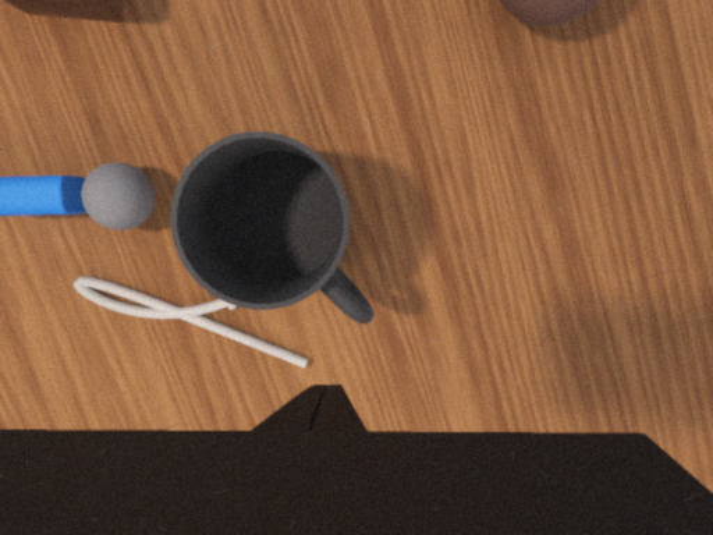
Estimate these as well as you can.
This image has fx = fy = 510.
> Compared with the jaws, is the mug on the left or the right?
I'd say left.
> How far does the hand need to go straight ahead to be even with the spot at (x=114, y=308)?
I'd say 17.6 cm.
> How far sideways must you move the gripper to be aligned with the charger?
Around 17.3 cm to the left.
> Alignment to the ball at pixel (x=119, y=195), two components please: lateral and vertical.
The move is 12.7 cm to the left and 5.7 cm up.
